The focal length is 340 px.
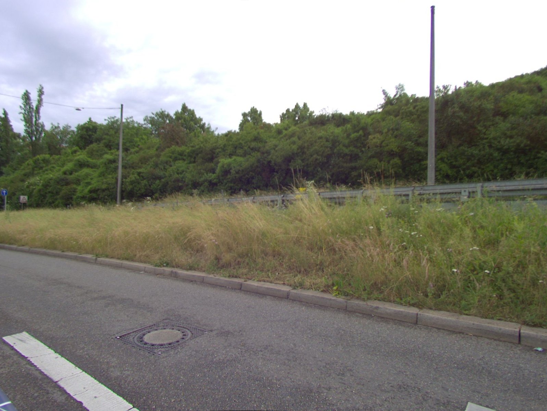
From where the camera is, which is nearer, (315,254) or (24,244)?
(315,254)

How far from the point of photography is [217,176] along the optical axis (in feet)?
103

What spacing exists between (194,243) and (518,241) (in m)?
6.59

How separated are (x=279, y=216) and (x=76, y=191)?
134 feet

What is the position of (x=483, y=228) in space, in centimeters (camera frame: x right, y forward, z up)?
(329, 567, -36)

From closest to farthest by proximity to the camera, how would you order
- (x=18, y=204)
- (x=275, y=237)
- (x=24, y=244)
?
1. (x=275, y=237)
2. (x=24, y=244)
3. (x=18, y=204)

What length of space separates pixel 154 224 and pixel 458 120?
59.4 ft

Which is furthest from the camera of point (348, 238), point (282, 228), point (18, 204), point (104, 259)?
point (18, 204)

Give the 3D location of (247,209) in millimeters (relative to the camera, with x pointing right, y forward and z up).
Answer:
(-763, 9729, -108)

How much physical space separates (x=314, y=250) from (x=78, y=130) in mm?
77192

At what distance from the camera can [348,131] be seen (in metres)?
25.7

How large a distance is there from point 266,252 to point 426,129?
64.9 feet

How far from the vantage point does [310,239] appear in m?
7.26

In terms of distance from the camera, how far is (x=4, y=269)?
8195mm

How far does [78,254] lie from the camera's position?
9.81 metres

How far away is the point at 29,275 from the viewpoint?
7.37m

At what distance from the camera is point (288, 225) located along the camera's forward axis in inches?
313

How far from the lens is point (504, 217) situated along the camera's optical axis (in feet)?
20.0

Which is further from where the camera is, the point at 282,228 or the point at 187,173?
the point at 187,173

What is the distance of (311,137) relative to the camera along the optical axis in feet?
91.1

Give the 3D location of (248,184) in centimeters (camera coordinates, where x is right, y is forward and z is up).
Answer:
(-230, 3009, 177)

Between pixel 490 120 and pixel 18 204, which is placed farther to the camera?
pixel 18 204

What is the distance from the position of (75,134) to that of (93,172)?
34862 millimetres
